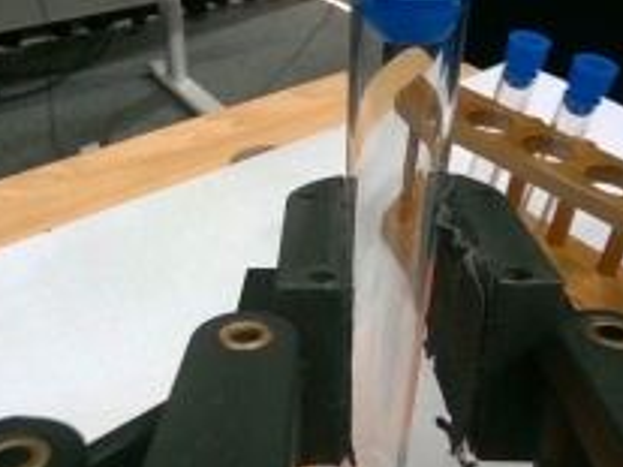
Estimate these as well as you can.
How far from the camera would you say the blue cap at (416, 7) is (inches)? 2.5 inches
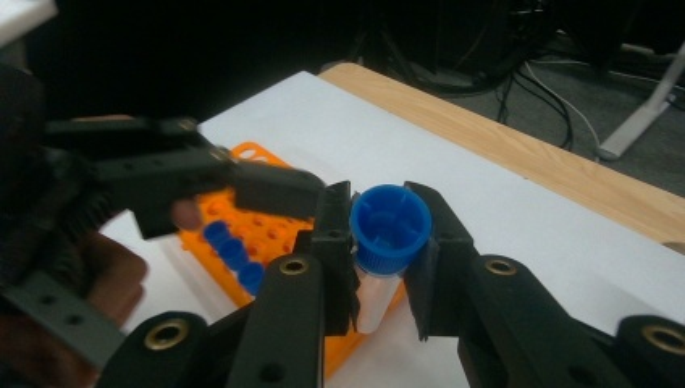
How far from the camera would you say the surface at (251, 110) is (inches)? 21.1 inches
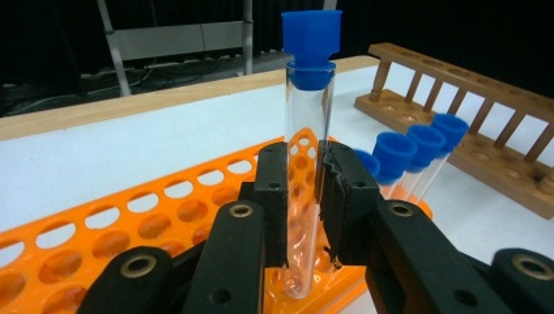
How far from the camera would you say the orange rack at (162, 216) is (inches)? 6.6 inches
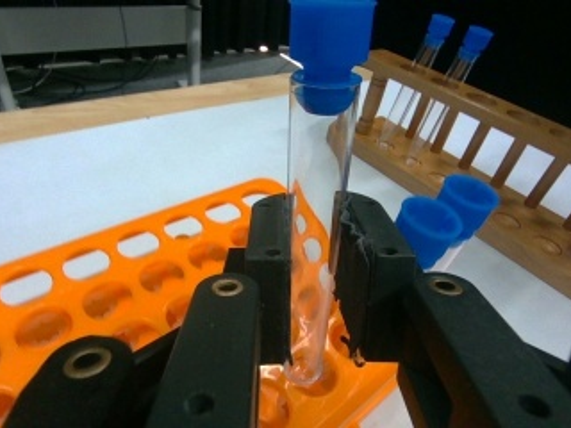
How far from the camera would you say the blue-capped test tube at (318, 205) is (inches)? 3.1 inches
